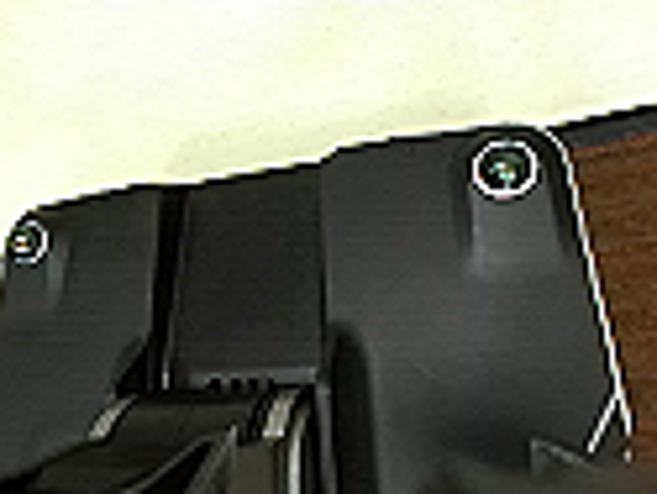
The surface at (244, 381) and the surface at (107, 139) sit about 657 millimetres from each other.
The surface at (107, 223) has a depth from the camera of 547 millimetres.
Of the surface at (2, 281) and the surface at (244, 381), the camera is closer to the surface at (244, 381).
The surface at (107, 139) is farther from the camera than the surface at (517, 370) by 523 millimetres.
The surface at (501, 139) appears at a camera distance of 433 millimetres.
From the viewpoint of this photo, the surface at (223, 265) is 526 millimetres away.
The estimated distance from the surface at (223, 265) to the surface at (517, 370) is 314 millimetres.
